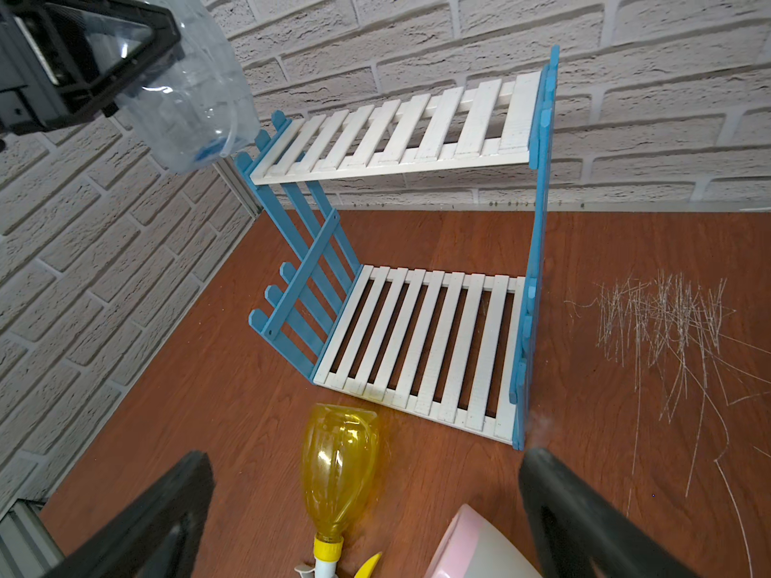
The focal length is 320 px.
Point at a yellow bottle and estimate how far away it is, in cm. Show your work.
Position in the image: (341, 438)
Edge pixels: (303, 487), (366, 498)
Size in the image = √((366 - 303)² + (498 - 487)²) = 64 px
Physical size ≈ 7.1 cm
Distance from the camera = focal length · physical size / size in the image = 320 · 7.1 / 64 = 35.5 cm
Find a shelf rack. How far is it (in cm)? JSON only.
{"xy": [377, 362], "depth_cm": 47.9}
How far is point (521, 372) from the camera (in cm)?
25.9
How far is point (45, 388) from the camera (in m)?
0.587
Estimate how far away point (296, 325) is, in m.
0.450
